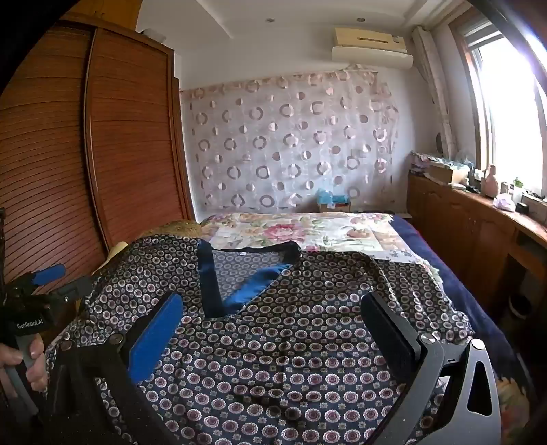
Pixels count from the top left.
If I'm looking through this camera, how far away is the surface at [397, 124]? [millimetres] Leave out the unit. 1630
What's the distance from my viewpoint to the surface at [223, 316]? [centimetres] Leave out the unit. 28.5
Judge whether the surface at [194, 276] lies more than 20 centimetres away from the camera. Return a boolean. true
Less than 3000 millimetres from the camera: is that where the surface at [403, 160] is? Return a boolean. true
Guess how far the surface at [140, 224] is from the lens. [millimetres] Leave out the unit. 954
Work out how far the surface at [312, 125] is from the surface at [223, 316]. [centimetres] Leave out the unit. 198.5
